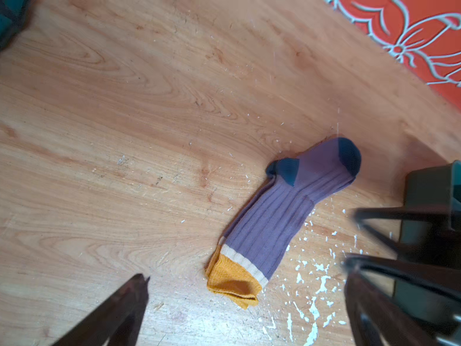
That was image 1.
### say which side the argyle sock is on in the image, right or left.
Right.

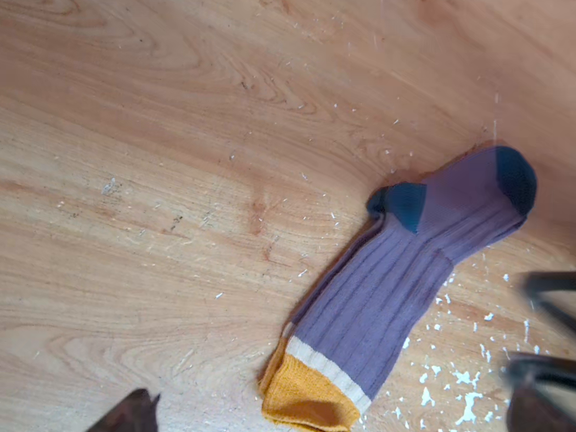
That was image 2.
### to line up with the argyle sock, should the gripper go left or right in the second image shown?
Right.

